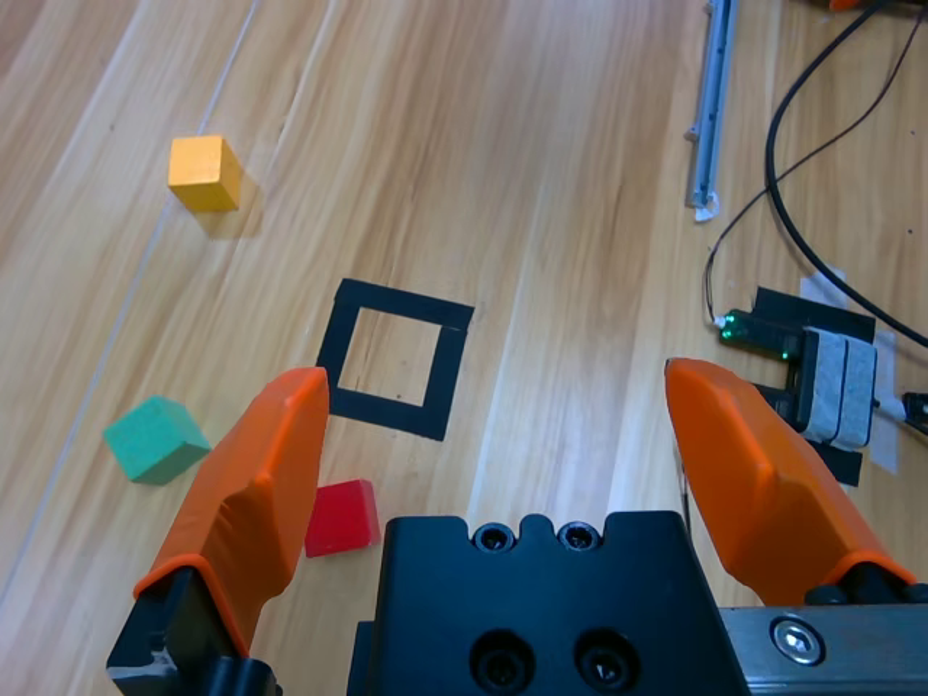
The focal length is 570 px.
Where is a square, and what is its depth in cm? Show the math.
Position in the image: (355, 296)
Opposite edges: (322, 343), (457, 374)
Size in the image = √((457 - 322)² + (374 - 343)²) = 139 px
Physical size ≈ 10.1 cm
Depth = focal length · physical size / size in the image = 570 · 10.1 / 139 = 41.4 cm
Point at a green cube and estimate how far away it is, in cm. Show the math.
Position in the image: (155, 441)
Opposite edges: (134, 409), (177, 473)
Size in the image = √((177 - 134)² + (473 - 409)²) = 77 px
Physical size ≈ 5.1 cm
Depth = focal length · physical size / size in the image = 570 · 5.1 / 77 = 37.8 cm
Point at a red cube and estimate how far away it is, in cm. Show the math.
Position in the image: (342, 522)
Opposite edges: (333, 485), (344, 551)
Size in the image = √((344 - 333)² + (551 - 485)²) = 67 px
Physical size ≈ 3.9 cm
Depth = focal length · physical size / size in the image = 570 · 3.9 / 67 = 33.2 cm
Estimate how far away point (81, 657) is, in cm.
36.0
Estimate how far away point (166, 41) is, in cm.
49.3
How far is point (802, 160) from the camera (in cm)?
45.7
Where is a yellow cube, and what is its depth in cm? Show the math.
Position in the image: (205, 170)
Opposite edges: (168, 174), (241, 174)
Size in the image = 241 - 168 = 73 px
Physical size ≈ 5.2 cm
Depth = focal length · physical size / size in the image = 570 · 5.2 / 73 = 40.6 cm
